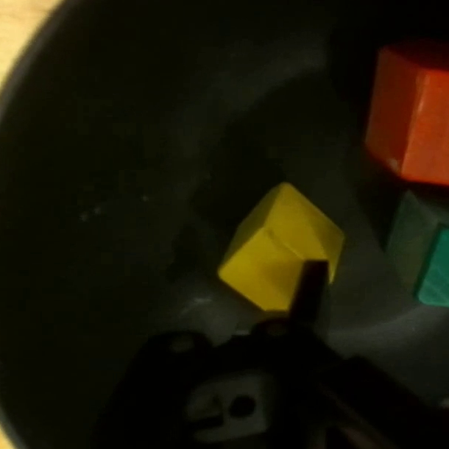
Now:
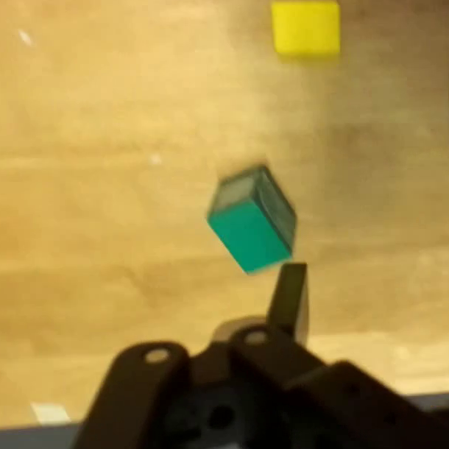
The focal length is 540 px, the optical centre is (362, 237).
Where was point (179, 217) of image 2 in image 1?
out of view
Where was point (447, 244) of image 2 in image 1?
hidden
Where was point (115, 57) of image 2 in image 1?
out of view
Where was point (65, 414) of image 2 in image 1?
out of view
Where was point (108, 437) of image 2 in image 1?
on the gripper
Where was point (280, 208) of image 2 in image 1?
out of view
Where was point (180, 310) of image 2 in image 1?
out of view
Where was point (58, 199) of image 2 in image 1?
out of view
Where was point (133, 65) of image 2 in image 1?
out of view
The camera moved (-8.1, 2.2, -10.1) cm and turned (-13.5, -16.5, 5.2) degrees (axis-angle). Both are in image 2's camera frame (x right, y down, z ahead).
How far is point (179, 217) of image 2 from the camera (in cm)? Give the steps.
Match in image 1: out of view, so can't triangulate
Depth by eye ≈ 29.9 cm
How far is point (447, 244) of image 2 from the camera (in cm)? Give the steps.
Match in image 1: hidden, so can't triangulate
Depth by eye ≈ 31.8 cm
